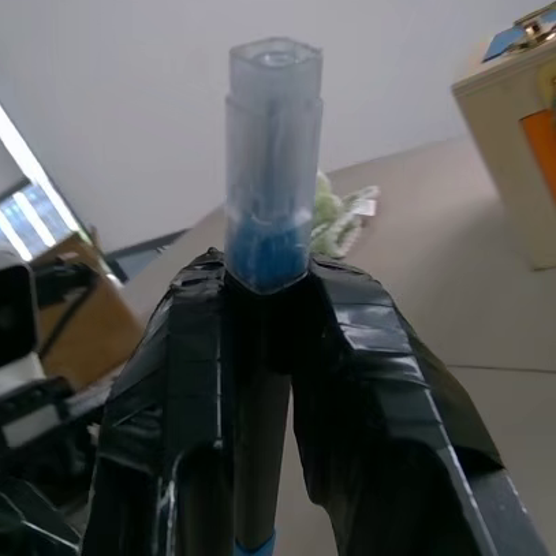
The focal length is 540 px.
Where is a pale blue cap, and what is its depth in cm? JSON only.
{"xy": [275, 159], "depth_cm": 7.0}
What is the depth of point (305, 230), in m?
0.075
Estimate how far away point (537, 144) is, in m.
0.289
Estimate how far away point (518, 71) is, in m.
0.279
